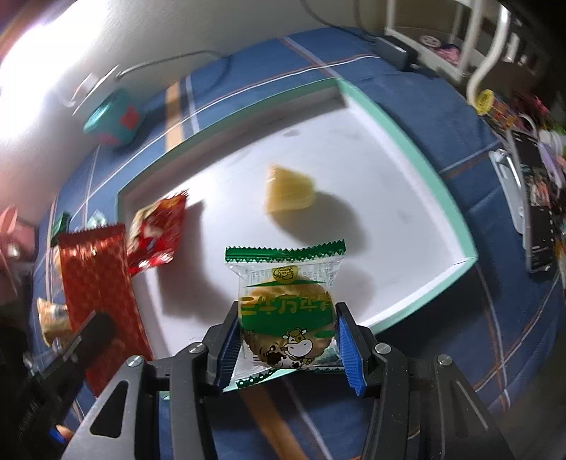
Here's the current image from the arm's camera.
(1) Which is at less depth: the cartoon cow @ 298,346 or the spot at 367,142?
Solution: the cartoon cow @ 298,346
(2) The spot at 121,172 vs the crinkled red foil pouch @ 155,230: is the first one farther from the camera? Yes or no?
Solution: yes
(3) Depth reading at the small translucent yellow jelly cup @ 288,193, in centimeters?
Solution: around 15 cm
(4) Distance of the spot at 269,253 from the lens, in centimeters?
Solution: around 11 cm
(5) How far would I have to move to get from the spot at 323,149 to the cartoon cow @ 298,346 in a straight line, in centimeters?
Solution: around 17 cm
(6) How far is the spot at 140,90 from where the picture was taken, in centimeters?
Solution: around 27 cm
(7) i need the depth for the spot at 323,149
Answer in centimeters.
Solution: around 18 cm
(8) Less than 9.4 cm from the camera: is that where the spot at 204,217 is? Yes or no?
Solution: no
